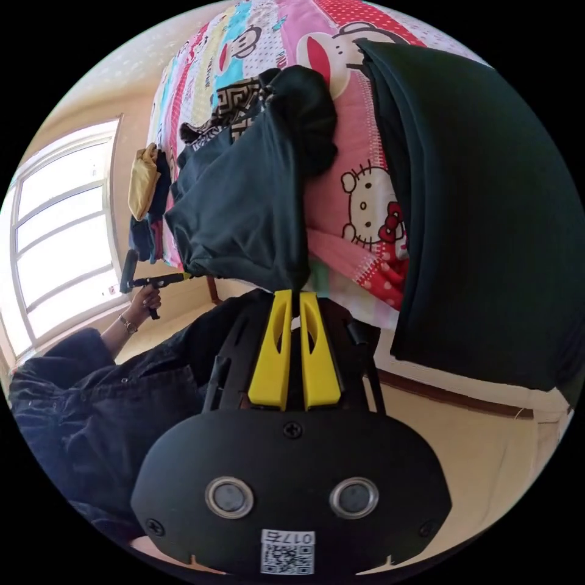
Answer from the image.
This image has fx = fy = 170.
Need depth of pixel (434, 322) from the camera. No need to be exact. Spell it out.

Ten centimetres

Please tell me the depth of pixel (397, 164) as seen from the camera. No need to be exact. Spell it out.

Eleven centimetres

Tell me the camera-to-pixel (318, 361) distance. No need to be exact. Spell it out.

Seven centimetres

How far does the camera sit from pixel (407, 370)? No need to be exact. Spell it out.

Seventy-four centimetres

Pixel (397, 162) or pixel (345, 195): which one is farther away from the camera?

Pixel (345, 195)

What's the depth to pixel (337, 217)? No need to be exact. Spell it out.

Seventeen centimetres

